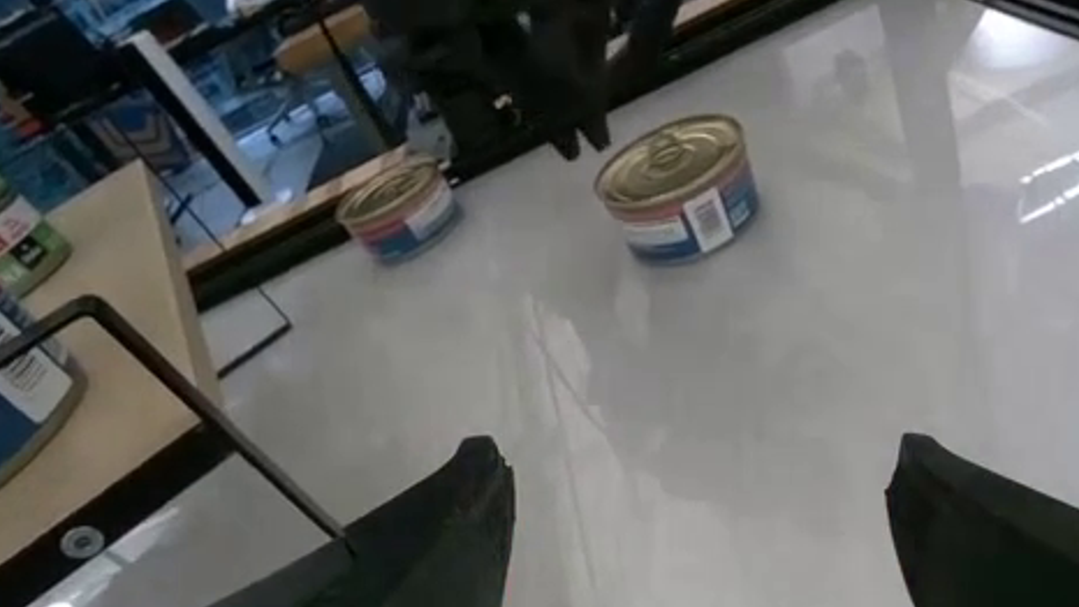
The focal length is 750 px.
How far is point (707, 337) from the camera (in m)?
0.354
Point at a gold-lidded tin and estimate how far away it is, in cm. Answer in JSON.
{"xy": [677, 188], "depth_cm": 37.8}
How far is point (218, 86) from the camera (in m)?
3.830
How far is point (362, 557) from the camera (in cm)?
7.0
